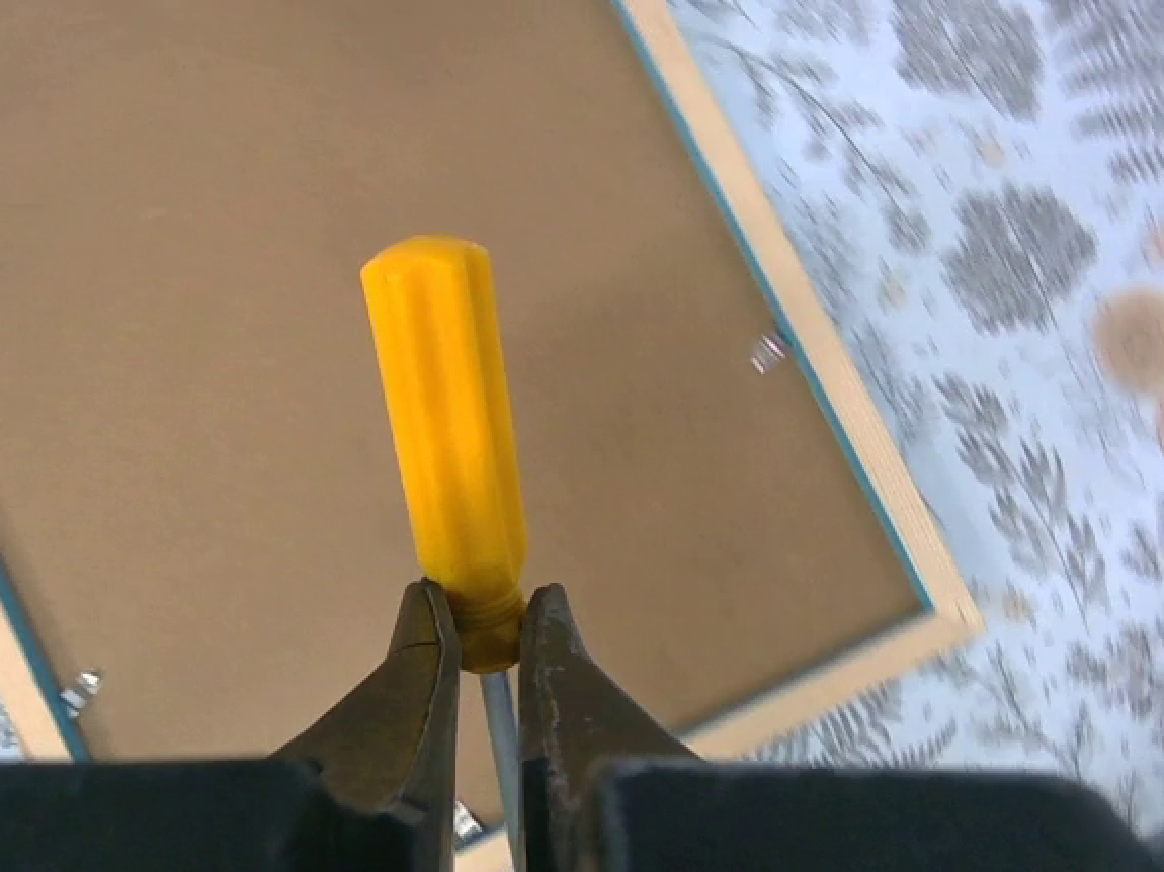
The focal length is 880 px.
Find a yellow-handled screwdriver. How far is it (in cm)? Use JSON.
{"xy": [432, 274], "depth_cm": 11.4}
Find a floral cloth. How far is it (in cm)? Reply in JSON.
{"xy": [1051, 162], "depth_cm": 35.1}
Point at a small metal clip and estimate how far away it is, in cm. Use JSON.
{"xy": [86, 686], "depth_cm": 32.5}
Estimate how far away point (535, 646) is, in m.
0.111
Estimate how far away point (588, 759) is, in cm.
7.7
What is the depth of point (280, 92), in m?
0.340
